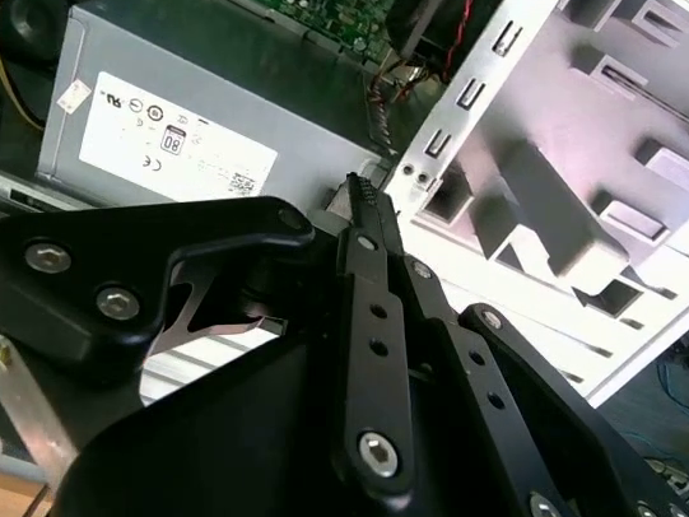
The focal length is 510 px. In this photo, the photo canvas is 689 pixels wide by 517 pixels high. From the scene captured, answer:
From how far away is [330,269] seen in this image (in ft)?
0.375

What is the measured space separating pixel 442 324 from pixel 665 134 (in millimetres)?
344

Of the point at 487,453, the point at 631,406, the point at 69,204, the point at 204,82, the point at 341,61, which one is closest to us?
the point at 487,453

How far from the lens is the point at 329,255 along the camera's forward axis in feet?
0.400

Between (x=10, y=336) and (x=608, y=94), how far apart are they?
1.236 ft

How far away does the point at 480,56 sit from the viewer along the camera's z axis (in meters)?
0.177

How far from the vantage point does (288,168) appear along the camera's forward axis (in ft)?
0.710

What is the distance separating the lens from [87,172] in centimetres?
21.7

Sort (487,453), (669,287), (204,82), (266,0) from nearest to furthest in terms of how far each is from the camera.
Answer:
(487,453) < (204,82) < (266,0) < (669,287)

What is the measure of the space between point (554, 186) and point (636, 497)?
251mm

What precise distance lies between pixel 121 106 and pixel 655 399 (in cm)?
187.9

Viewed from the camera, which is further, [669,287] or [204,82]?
[669,287]

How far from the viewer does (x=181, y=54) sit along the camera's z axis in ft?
0.635

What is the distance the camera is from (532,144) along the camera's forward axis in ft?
1.201

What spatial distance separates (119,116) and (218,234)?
0.137 meters

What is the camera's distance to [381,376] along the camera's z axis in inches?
3.19

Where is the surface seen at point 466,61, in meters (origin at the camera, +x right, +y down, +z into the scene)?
(0.043, -0.070, 0.178)

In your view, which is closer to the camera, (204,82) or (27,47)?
(204,82)

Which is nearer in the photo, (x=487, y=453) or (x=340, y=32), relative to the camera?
(x=487, y=453)

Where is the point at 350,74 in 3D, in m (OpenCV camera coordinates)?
(0.004, -0.114, 0.308)

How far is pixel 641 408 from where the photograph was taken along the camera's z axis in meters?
1.677

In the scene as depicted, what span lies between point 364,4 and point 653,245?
288 millimetres

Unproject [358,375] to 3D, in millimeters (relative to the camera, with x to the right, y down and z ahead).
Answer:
(2, 18, 79)
